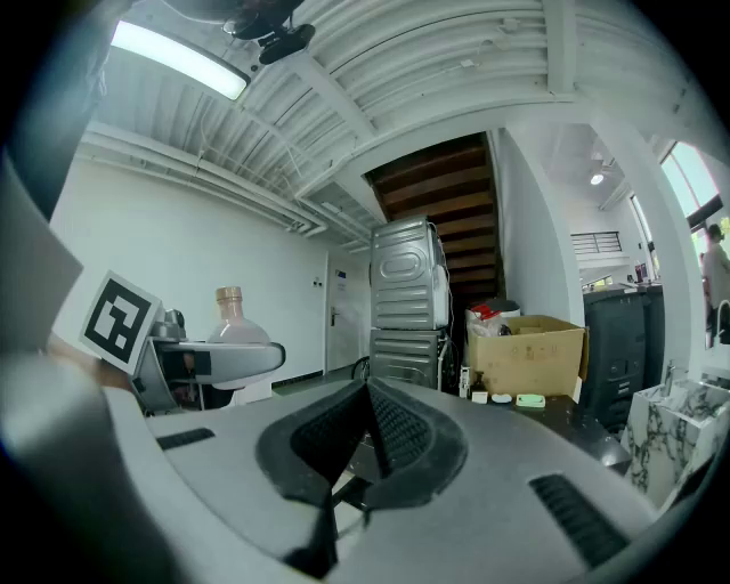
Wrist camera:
Pixel [264, 250] has a depth from the camera of 2.01 meters.
Pixel [388, 194] has a depth from the camera of 1.83 meters.
Pixel [234, 274] has a depth from the camera of 1.69 meters.
Pixel [323, 212] has a depth from the camera of 2.07 meters.
Pixel [333, 307] has a depth from the camera of 2.91 meters.
Pixel [259, 229] has a depth from the camera of 1.97 meters.
